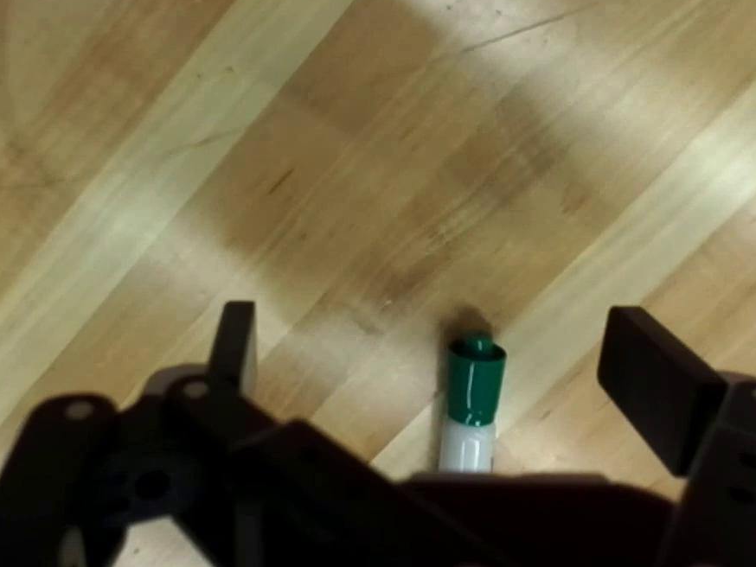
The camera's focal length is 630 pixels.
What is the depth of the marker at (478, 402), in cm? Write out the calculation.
True size ≈ 1.6 cm
Opposite edges: (447, 400), (498, 404)
Size in pixels = √((498 - 447)² + (404 - 400)²) = 51 px
Depth = focal length × true size / size in pixels = 630 × 1.6 / 51 = 19.8 cm
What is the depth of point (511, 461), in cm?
22.5
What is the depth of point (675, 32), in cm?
18.9
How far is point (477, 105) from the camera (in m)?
0.20
